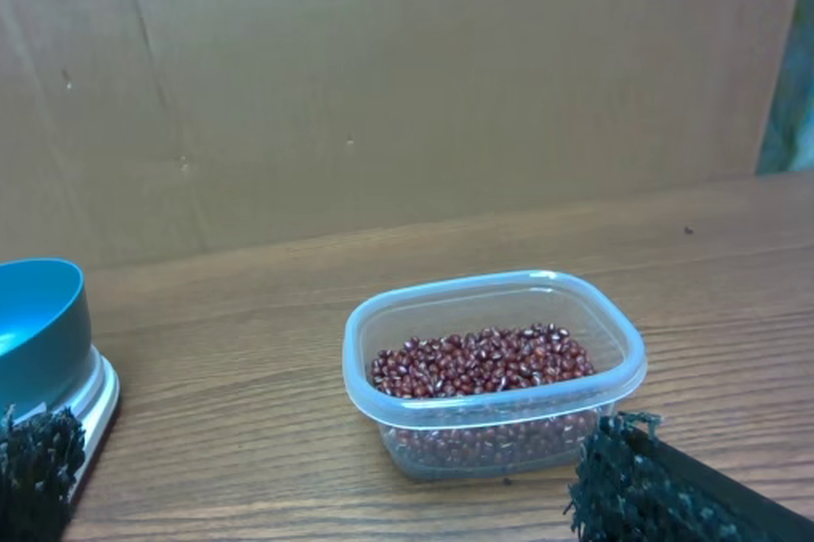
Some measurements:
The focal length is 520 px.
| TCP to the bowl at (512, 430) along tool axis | 0.130m. |
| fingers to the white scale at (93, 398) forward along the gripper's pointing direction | 0.220m. |
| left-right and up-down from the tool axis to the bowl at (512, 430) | Right: 0.089m, down: 0.121m. |
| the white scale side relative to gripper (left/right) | Left. |
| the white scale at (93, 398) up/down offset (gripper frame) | Down: 0.179m. |
